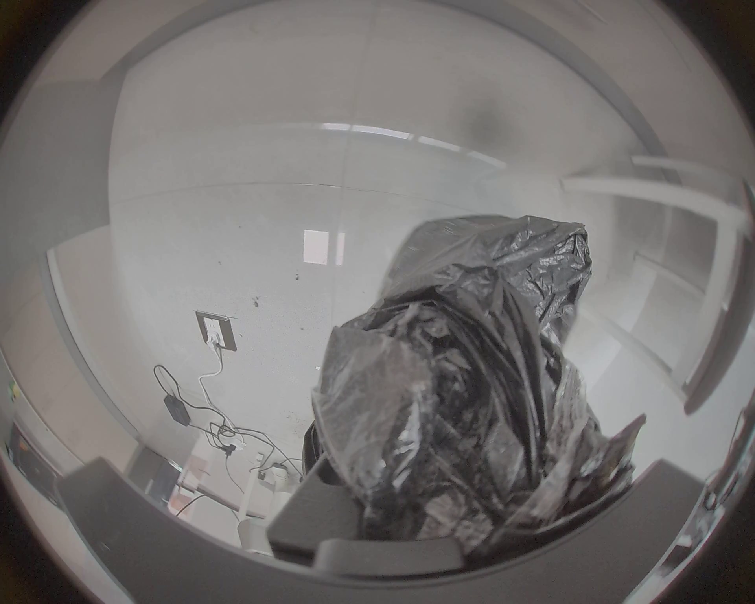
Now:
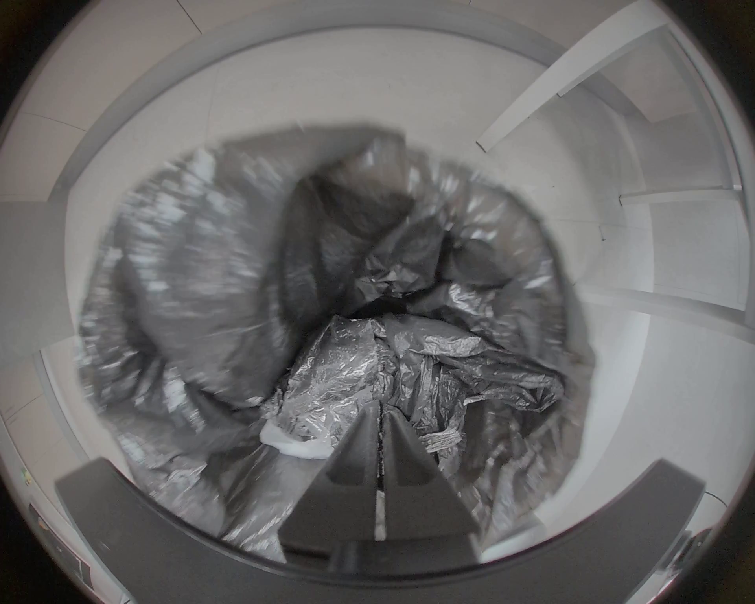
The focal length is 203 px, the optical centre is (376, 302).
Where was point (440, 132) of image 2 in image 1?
[541, 167]
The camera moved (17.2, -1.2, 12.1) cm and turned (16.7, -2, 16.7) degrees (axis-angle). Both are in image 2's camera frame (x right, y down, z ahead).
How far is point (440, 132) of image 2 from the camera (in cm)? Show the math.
Same point in image 1: (541, 167)
Lens distortion: too large to triangulate
Depth ≈ 24.5 cm
